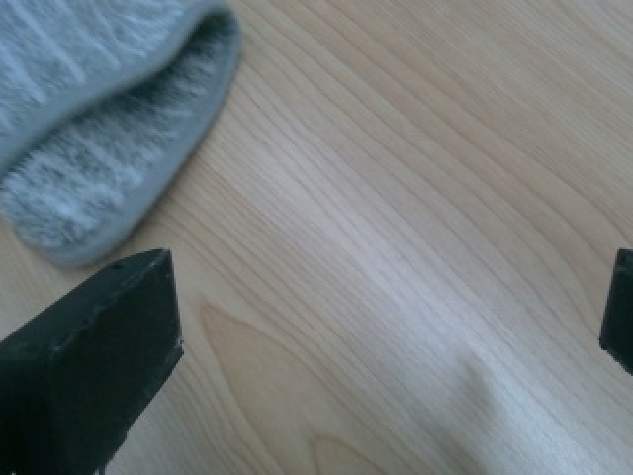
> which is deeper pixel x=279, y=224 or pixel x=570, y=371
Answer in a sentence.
Depth comparison of pixel x=279, y=224 and pixel x=570, y=371: the farther is pixel x=279, y=224.
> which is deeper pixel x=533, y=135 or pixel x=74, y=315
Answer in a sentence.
Depth comparison of pixel x=533, y=135 and pixel x=74, y=315: the farther is pixel x=533, y=135.
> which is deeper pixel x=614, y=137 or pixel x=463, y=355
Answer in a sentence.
Depth comparison of pixel x=614, y=137 and pixel x=463, y=355: the farther is pixel x=614, y=137.
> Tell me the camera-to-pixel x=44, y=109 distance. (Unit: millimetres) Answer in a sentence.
Seen from the camera, pixel x=44, y=109 lies at a depth of 145 millimeters.
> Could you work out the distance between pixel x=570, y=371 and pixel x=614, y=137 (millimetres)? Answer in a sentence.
The real-world distance between pixel x=570, y=371 and pixel x=614, y=137 is approximately 101 millimeters.
